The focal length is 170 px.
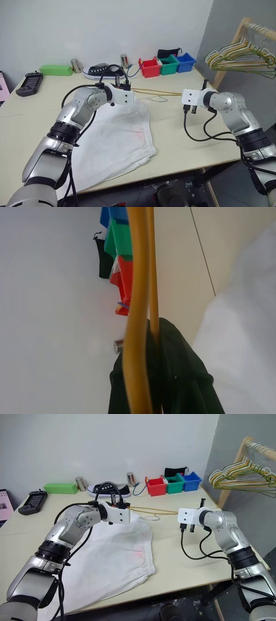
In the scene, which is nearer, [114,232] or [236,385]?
[236,385]

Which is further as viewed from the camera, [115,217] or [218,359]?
[115,217]

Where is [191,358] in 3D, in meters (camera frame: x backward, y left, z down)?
(-0.065, -0.021, 0.018)

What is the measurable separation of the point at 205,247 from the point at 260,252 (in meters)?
0.091

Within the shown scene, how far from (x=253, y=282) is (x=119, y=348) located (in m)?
0.430

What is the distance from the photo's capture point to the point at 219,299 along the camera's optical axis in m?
0.240

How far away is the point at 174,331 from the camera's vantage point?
0.073 m

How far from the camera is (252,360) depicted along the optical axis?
20.2 centimetres

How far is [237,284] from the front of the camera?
0.696 ft

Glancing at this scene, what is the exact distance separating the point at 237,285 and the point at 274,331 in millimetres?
69

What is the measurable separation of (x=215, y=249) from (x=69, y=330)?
1.579 ft

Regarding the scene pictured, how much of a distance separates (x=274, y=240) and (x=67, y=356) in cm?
55.1

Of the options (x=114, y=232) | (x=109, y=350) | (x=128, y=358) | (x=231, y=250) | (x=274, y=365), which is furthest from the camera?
(x=109, y=350)

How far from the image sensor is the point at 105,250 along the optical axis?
1.979 feet

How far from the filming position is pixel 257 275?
0.615ft

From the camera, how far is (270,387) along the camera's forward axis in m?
0.185

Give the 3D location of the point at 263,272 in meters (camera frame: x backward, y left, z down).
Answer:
(-0.181, -0.136, -0.042)

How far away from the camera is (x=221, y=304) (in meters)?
0.237

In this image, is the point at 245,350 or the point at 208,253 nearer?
the point at 245,350

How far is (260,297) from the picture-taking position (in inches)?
7.34

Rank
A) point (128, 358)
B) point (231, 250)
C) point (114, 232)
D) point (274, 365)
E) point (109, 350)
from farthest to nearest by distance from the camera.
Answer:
point (109, 350)
point (114, 232)
point (231, 250)
point (274, 365)
point (128, 358)

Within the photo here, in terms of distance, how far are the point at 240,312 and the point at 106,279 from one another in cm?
50.1

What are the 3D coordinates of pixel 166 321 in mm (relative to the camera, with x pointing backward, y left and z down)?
(-79, -13, 5)
